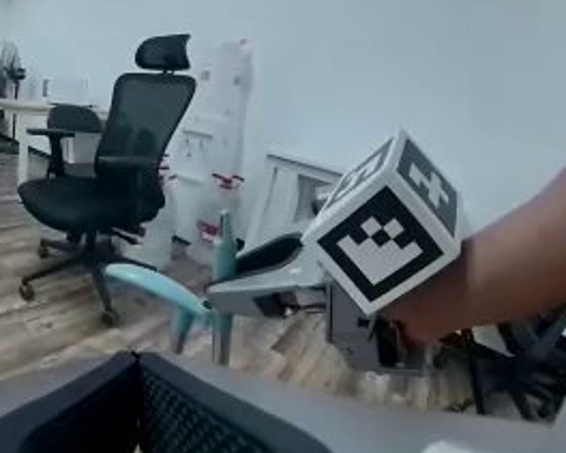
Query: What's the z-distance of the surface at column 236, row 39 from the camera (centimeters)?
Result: It's roughly 201 cm from the lens.
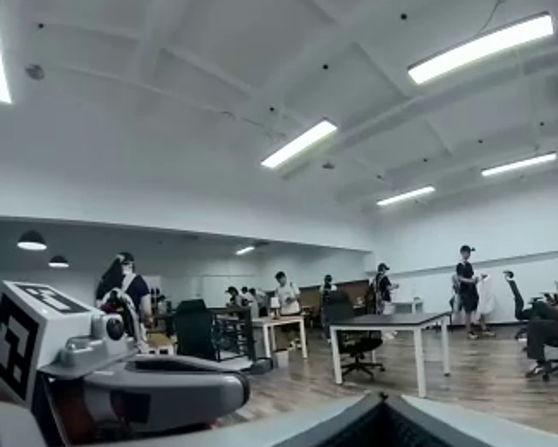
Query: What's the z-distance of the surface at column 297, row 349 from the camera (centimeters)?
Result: It's roughly 492 cm from the lens.
